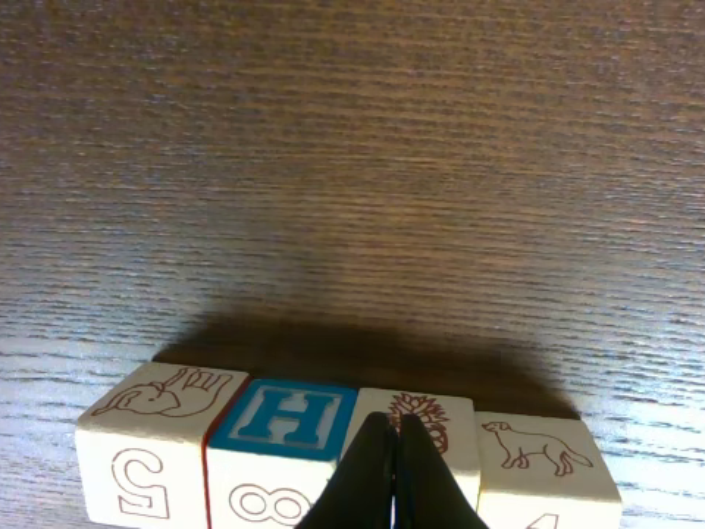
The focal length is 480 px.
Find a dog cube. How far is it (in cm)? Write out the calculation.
Location: (547, 484)
Edges: (482, 470), (607, 470)
Size in pixels = 607 − 482 = 125 px
Physical size ≈ 2.9 cm
Distance = focal length × physical size / size in pixels = 480 × 2.9 / 125 = 11.1 cm
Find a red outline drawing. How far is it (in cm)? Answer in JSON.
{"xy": [552, 448], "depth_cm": 11.5}
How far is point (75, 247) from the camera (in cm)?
12.7
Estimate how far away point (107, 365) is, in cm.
13.7
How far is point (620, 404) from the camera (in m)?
0.12
